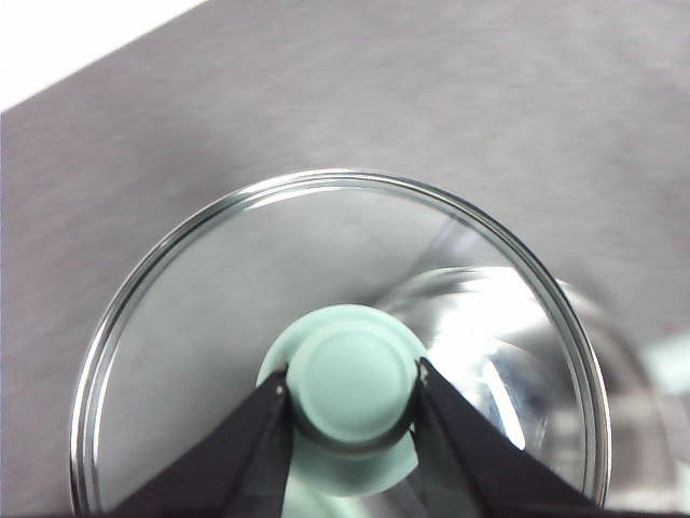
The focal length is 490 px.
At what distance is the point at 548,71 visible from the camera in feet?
1.623

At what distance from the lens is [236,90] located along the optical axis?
0.470 m

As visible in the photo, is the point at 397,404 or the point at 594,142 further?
the point at 594,142

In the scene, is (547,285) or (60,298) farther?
(60,298)

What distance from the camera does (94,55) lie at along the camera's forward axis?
18.70 inches

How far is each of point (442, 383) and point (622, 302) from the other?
359 mm

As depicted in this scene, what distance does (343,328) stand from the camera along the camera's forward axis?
4.41 inches

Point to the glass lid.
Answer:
(195,325)

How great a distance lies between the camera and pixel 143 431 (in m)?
0.333

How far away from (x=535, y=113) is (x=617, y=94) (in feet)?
0.294

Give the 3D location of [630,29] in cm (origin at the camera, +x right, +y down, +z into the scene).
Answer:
(29.5, -24.5, 52.3)

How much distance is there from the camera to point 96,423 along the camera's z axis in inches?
5.59

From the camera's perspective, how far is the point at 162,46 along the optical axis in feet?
1.601

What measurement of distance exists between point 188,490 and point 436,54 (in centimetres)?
50.2

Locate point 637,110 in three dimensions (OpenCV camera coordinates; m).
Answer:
(0.277, -0.145, 0.480)

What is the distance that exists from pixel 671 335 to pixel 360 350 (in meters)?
0.380

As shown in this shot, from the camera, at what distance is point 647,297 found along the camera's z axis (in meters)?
0.404

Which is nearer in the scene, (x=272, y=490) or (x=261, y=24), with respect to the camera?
(x=272, y=490)
